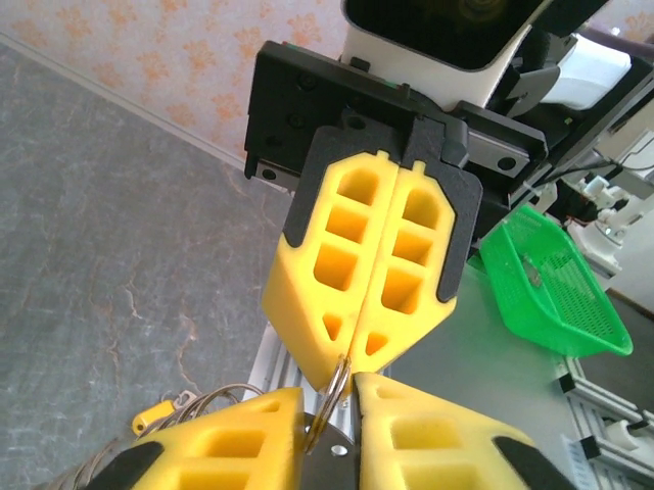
relative depth the green basket at (552, 286) wrt the spot at (412, 398)	85.3 centimetres
additional distance the spot at (545, 450) beyond the spot at (387, 93)	46.5 centimetres
measured depth of the spot at (544, 387)	69.2 centimetres
estimated 3D distance, the green basket at (552, 286) to the spot at (375, 91)	96.8 centimetres
closest to lens, the spot at (559, 364) or the spot at (375, 91)	the spot at (375, 91)
the spot at (24, 293) range from camera	38.6 centimetres
